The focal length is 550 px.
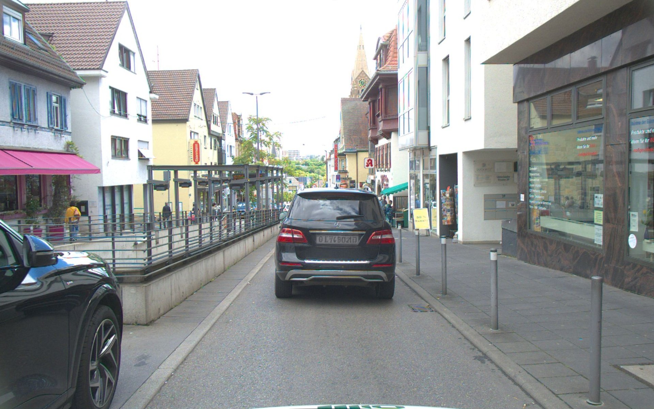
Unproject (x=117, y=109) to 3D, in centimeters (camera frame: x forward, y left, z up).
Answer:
(3299, 1289, 522)

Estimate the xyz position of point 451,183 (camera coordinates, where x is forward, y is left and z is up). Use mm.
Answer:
(21354, -4620, 656)

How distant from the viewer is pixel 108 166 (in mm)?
30767

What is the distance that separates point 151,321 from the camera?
21.4 ft

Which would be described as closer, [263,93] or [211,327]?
[211,327]

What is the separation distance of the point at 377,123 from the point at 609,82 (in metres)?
32.2

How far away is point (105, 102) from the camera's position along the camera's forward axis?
30502mm

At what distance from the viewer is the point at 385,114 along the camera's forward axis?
112ft

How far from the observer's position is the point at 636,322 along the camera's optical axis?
20.9 feet

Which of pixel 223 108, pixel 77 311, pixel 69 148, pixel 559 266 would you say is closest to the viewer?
pixel 77 311

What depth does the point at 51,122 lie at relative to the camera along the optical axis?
24.9m

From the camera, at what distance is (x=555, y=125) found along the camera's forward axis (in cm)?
1093

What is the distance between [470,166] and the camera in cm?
1809

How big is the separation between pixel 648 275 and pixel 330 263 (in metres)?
4.64

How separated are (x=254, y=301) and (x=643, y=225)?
6.12 m

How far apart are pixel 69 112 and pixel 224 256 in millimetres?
19132

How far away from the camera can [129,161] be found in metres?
34.0

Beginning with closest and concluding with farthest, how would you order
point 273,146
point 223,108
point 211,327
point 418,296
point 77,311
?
point 77,311
point 211,327
point 418,296
point 273,146
point 223,108

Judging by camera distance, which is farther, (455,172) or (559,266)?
(455,172)

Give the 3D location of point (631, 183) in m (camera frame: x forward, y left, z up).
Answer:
(8.42, -4.58, 0.26)

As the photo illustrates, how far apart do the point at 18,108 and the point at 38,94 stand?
1.78 m

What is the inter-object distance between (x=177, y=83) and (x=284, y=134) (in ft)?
70.2

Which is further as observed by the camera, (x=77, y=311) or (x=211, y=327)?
(x=211, y=327)
